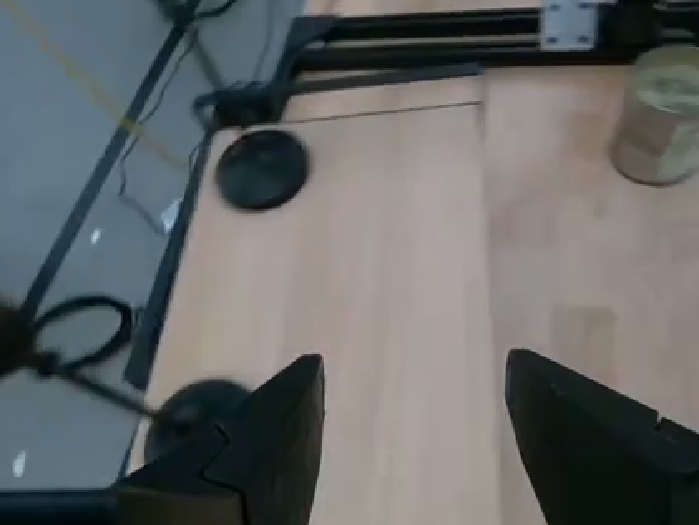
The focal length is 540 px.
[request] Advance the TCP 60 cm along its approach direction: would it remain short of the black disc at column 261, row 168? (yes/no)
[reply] No.
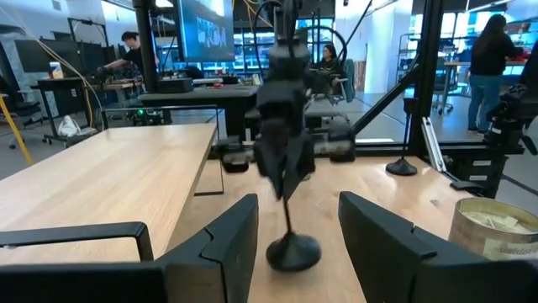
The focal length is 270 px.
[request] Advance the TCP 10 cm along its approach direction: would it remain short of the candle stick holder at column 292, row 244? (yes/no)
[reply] Yes.
